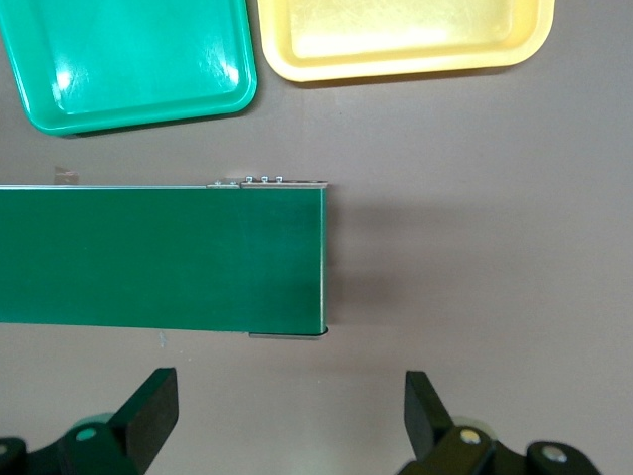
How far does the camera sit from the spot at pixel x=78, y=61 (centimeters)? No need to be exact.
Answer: Somewhere near 42 centimeters.
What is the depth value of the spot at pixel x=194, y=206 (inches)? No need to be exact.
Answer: Close to 15 inches.
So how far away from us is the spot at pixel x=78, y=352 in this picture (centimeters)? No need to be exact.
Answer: I'd estimate 51 centimeters.
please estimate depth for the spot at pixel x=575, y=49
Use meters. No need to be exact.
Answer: It's 0.37 meters away.
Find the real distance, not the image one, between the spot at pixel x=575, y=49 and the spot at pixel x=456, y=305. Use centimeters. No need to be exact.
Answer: I get 28 centimeters.
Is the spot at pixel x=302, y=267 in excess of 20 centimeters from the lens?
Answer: Yes.
